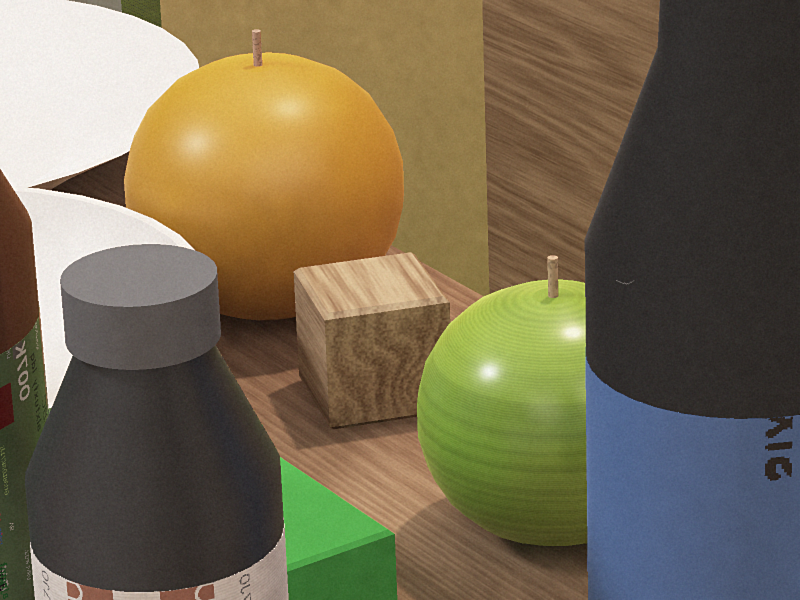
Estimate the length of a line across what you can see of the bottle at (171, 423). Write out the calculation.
Real size ≈ 4.2 cm
Edges: (42, 431), (258, 419)
Size in the image = √((258 - 42)² + (431 - 419)²) = 216 px
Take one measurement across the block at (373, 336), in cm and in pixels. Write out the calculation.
Real size ≈ 4.6 cm
Edges: (363, 259), (385, 420)
Size in the image = √((385 - 363)² + (420 - 259)²) = 162 px
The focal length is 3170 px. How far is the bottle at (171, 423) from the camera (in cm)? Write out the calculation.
Depth = focal length × real size / size in the image = 3170 × 4.2 / 216 = 61.6 cm
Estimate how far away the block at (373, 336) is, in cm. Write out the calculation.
Depth = focal length × real size / size in the image = 3170 × 4.6 / 162 = 90.0 cm
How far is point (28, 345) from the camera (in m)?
0.638
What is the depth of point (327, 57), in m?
2.129
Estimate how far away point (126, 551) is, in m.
0.601
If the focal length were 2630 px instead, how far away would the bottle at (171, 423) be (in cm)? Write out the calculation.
Depth = focal length × real size / size in the image = 2630 × 4.2 / 216 = 51.1 cm
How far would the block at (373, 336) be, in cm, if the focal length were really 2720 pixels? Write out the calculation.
Depth = focal length × real size / size in the image = 2720 × 4.6 / 162 = 77.2 cm
